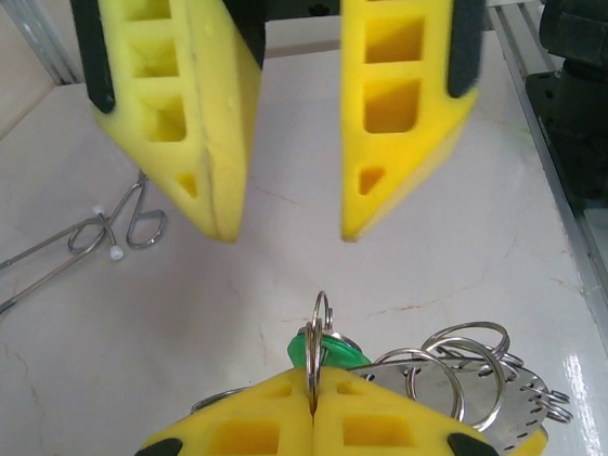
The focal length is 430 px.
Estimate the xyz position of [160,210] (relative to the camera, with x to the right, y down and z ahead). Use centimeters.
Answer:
(-14.6, -1.8, 43.7)

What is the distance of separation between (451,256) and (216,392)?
0.200 metres

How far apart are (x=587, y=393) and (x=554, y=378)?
0.059ft

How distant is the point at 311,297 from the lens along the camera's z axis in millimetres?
328

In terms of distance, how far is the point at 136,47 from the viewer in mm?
87

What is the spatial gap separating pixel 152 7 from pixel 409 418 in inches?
3.68

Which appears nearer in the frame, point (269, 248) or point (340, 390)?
point (340, 390)

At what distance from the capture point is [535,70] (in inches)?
18.79

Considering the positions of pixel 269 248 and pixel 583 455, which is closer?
pixel 583 455

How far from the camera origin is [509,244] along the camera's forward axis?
32.4 cm

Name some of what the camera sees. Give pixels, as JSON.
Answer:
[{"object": "split ring", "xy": [313, 347]}]

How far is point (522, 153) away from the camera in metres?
0.389

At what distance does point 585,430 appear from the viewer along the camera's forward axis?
0.230 meters

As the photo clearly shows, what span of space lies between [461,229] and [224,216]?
286 mm

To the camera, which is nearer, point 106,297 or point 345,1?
point 345,1

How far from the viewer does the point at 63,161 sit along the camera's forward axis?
548mm

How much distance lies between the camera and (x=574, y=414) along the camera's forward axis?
9.29 inches

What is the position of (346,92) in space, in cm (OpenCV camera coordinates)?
(0.8, -2.6, 8.1)
